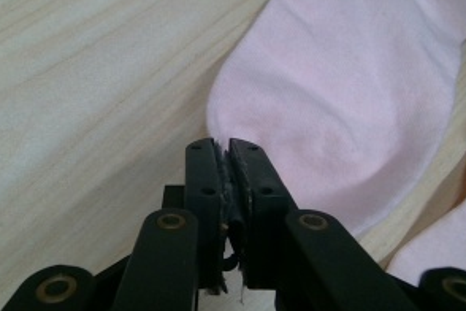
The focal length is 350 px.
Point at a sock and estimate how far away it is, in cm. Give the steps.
Location: (333, 91)
Edges: (264, 11), (449, 112)
Size in the image = sqrt((449 - 264)^2 + (112 - 11)^2) = 211 px
Physical size ≈ 8.0 cm
Distance = focal length * physical size / size in the image = 350 * 8.0 / 211 = 13.3 cm
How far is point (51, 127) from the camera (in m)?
0.118
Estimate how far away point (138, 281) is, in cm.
5.6
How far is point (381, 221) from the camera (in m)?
0.119
